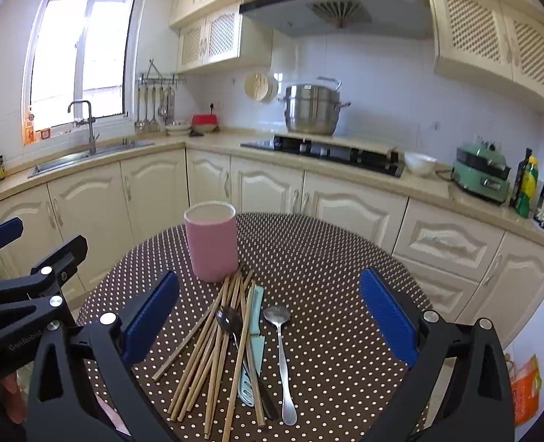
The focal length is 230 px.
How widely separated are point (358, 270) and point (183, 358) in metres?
0.329

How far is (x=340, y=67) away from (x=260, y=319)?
4.508 ft

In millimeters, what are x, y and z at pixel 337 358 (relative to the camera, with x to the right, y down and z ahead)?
(82, 174, 239)

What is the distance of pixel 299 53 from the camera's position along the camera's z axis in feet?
3.879

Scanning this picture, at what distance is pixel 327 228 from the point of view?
1.776ft

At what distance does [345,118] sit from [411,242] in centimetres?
85.2

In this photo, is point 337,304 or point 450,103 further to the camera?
point 450,103

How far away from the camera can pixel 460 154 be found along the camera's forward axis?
0.690 metres

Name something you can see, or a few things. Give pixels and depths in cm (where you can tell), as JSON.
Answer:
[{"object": "light teal knife", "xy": [258, 350], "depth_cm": 24.3}, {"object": "pink cylindrical holder", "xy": [212, 240], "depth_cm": 32.1}, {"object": "silver spoon", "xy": [281, 347], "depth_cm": 24.9}, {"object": "dark spoon", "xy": [229, 321], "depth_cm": 26.4}, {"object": "round polka-dot table", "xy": [323, 273], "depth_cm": 39.2}, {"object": "orange bag", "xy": [525, 391]}]

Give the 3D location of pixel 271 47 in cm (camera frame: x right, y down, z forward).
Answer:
(-0.3, -122.0, 125.5)

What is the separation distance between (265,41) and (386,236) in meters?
1.434

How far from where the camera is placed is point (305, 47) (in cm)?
113.8

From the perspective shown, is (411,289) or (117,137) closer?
(411,289)

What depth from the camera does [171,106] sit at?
1591 mm

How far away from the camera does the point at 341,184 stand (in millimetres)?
787

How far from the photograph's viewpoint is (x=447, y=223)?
1.938 feet

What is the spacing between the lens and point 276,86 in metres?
1.386

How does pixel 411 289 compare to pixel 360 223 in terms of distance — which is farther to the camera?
pixel 360 223
